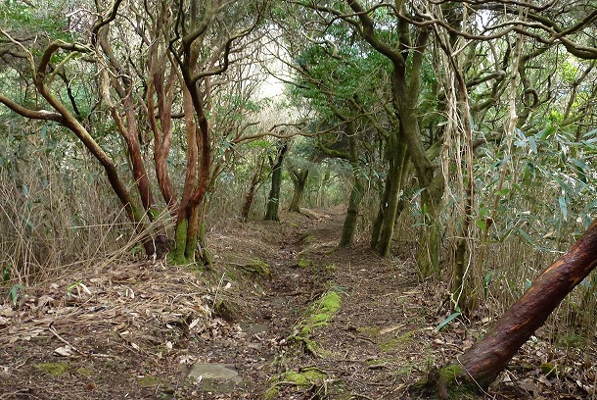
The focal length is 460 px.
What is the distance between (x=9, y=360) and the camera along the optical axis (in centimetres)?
273

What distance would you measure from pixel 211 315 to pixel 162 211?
1284mm

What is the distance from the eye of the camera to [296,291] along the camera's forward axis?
554cm

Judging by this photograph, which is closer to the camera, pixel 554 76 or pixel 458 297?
pixel 458 297

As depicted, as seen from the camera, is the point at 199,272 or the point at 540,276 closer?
the point at 540,276

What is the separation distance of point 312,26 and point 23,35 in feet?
11.0

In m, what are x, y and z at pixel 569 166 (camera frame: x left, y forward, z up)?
(-1.40, 2.29, 0.18)

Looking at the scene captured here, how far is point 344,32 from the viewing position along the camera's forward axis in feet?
20.2

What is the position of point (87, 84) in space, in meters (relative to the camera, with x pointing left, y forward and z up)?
(2.88, 6.61, 1.57)

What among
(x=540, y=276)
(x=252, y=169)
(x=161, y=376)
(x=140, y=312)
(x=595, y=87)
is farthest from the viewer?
(x=252, y=169)

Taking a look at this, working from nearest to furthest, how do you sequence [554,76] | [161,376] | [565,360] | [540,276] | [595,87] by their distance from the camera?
[540,276] → [565,360] → [161,376] → [595,87] → [554,76]

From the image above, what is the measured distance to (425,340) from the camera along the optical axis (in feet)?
9.93

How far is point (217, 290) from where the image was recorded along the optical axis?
4.61 m

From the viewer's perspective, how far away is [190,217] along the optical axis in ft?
16.1

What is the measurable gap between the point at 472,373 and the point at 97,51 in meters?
3.95

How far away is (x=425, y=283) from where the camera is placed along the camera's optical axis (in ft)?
14.1

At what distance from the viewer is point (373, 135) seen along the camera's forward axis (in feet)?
30.3

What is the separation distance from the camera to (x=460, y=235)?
3.23 meters

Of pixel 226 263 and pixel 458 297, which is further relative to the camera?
pixel 226 263

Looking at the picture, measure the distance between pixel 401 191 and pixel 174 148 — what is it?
3556 mm

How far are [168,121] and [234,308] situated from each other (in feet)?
7.23

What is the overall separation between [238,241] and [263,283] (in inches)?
78.7

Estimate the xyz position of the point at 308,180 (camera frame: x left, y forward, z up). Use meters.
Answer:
(-0.36, 15.28, 0.62)
